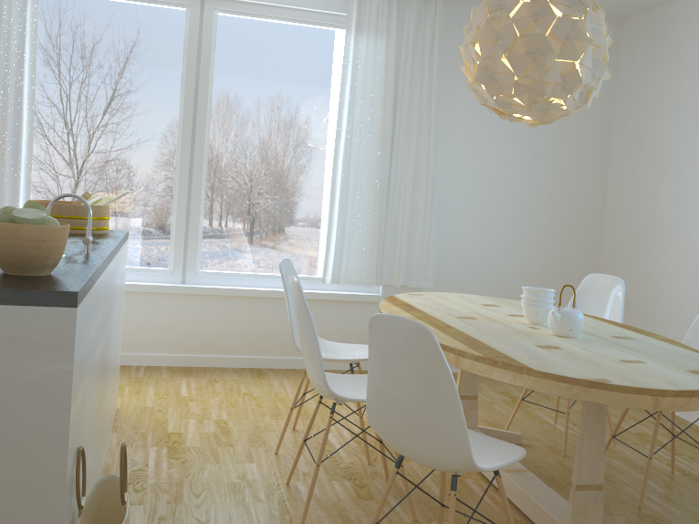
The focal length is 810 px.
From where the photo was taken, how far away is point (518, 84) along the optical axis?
3.18m

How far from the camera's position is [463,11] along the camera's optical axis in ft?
18.6

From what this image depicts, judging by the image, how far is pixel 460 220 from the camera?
19.0 ft

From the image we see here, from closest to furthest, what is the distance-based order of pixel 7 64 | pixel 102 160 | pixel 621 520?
pixel 621 520 < pixel 7 64 < pixel 102 160

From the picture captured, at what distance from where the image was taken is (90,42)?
17.2 ft

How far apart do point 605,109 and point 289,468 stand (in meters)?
3.80

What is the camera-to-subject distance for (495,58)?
316 centimetres

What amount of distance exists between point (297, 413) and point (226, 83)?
241 centimetres

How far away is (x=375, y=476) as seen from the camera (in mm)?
3620

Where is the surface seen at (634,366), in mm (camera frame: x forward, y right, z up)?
(2741, 977, -358)

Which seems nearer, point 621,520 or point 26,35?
point 621,520

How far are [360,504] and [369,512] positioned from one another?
8cm

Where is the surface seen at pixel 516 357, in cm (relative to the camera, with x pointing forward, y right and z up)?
(275, 57, -33)

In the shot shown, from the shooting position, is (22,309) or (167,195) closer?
(22,309)

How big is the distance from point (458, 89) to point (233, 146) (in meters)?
1.64

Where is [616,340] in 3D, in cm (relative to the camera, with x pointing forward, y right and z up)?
(326, 109, -32)

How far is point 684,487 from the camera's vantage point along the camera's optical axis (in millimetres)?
3729

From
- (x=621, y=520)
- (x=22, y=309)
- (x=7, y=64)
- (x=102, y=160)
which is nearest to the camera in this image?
(x=22, y=309)

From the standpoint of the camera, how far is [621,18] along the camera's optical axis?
5.90m

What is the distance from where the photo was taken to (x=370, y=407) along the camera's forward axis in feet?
8.38

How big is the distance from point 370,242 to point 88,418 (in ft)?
10.5

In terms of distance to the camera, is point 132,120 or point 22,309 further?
point 132,120

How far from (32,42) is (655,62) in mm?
4114
